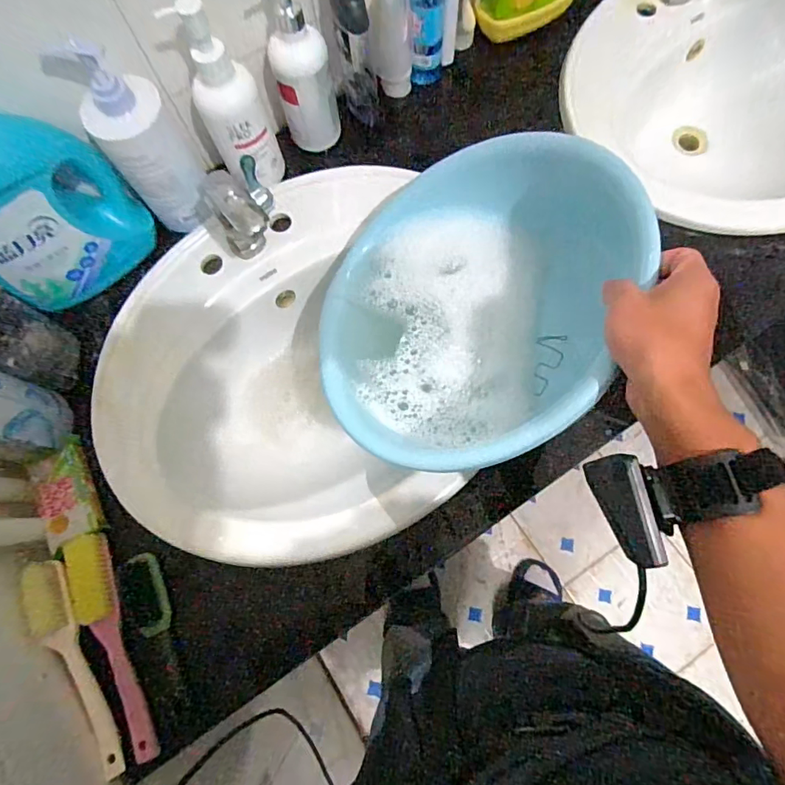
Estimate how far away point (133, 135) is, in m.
0.49
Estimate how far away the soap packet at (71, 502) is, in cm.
52.3
